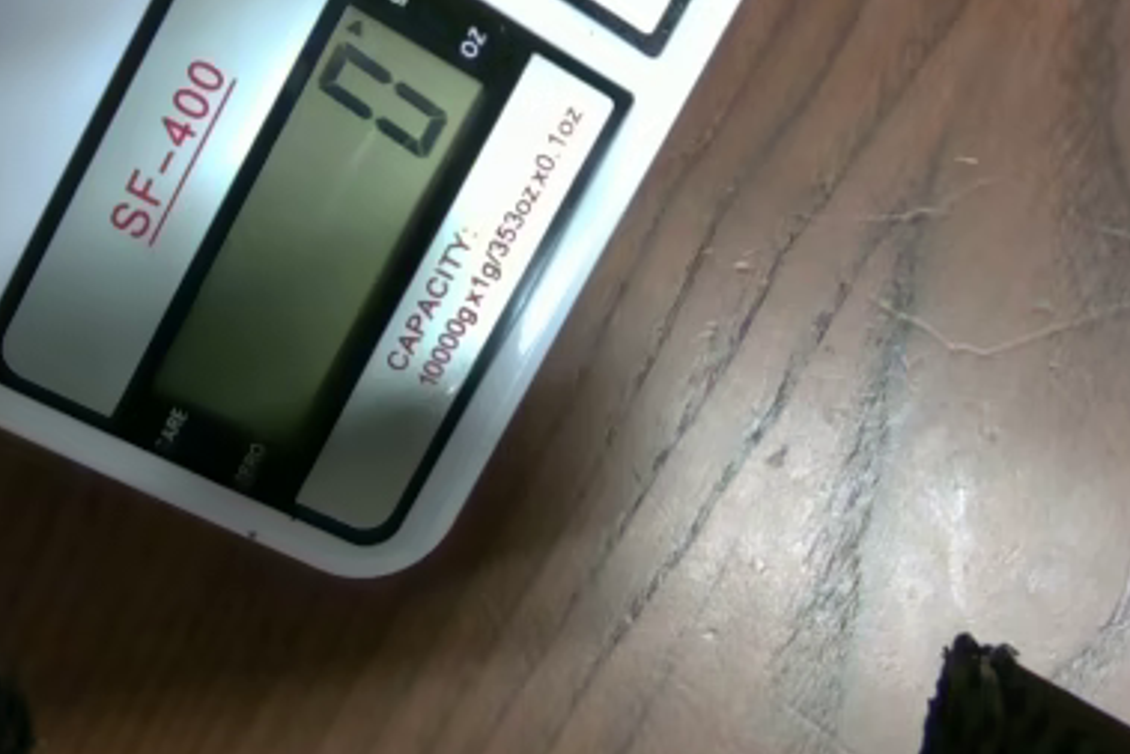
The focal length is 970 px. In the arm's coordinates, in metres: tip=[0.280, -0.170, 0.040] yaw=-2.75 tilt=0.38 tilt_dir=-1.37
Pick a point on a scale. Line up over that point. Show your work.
Scale: pixel (189, 177)
Spot straight below the gripper: (450, 563)
Gap right in the image ≈ -0.033 m
Gap up in the image ≈ 0.054 m
Image right, in the arm's axes = (cos(yaw), sin(yaw)) = (cos(-2.75), sin(-2.75)) = (-0.924, -0.382)
Image up, in the arm's axes = (-sin(yaw), cos(yaw)) = (0.382, -0.924)
Move = gap right · image right + gap up · image up = -0.033 · (-0.924, -0.382) + 0.054 · (0.382, -0.924) = (0.051, -0.037) m
New position = tip + move = (0.280, -0.170) + (0.051, -0.037) = (0.331, -0.207) m
Distance to move = √(0.051² + (-0.037)²) = 0.063 m
Lined up already (within 0.02 m)? 0.063 ≥ 0.02, so no
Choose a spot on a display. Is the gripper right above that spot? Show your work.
Display: pixel (380, 111)
Spot straight below the gripper: (450, 563)
Gap right in the image ≈ -0.010 m
Gap up in the image ≈ 0.063 m
Image right, in the arm's axes = (cos(yaw), sin(yaw)) = (cos(-2.75), sin(-2.75)) = (-0.924, -0.382)
Image up, in the arm's axes = (-sin(yaw), cos(yaw)) = (0.382, -0.924)
Move = gap right · image right + gap up · image up = -0.010 · (-0.924, -0.382) + 0.063 · (0.382, -0.924) = (0.033, -0.054) m
New position = tip + move = (0.280, -0.170) + (0.033, -0.054) = (0.313, -0.224) m
Distance to move = √(0.033² + (-0.054)²) = 0.063 m
Lined up (within 0.02 m)? 0.063 ≥ 0.02, so no
